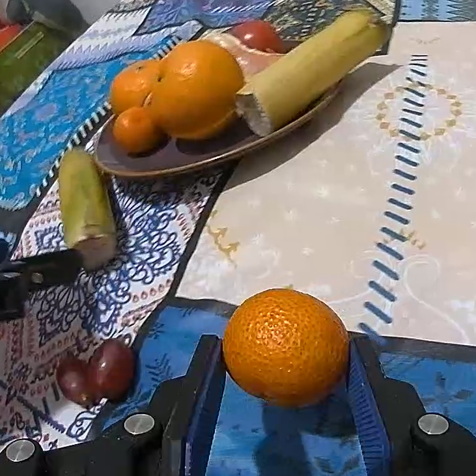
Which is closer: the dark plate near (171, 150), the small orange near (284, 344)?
small orange
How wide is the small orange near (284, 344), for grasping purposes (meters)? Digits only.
0.036
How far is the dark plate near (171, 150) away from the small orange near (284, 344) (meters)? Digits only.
0.203
